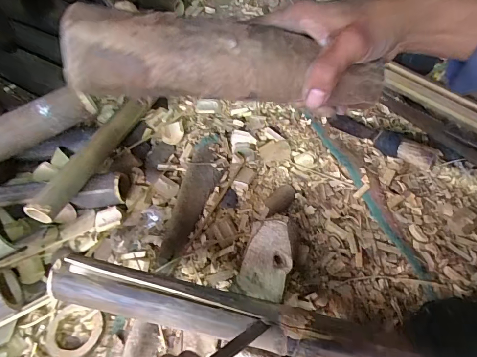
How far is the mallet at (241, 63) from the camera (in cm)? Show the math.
Endpoints: (59, 45), (384, 79)
Physical span ≈ 26.3 cm
Span in the image = √((384 − 59)² + (79 − 45)²) = 327 px
Focal length ≈ 340 px
Distance = focal length × physical span / span in the image = 340 × 26.3 / 327 = 27.3 cm
